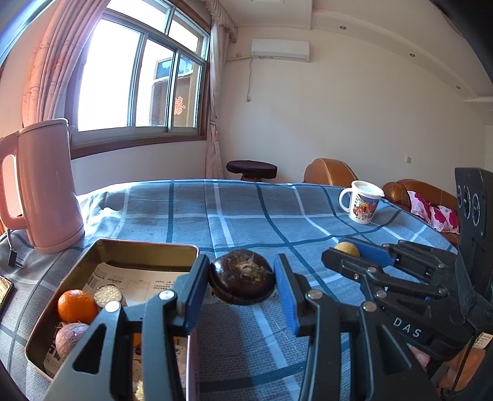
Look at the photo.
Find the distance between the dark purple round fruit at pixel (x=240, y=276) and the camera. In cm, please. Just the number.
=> 10.6
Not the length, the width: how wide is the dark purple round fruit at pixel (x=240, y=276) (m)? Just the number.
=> 0.038
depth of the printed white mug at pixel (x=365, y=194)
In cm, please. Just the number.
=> 40.6
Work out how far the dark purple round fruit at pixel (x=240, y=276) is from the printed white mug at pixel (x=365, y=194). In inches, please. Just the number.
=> 17.5
